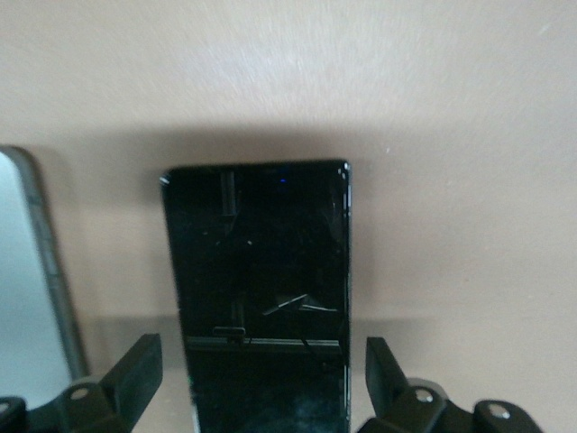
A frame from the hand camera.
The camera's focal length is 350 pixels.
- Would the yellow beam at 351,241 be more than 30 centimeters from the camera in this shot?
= can't see any yellow beam
- How far back from the lens is the phone at 257,289? Measure in cm. Number only.
= 13.7
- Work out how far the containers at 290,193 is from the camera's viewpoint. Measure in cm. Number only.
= not in the image
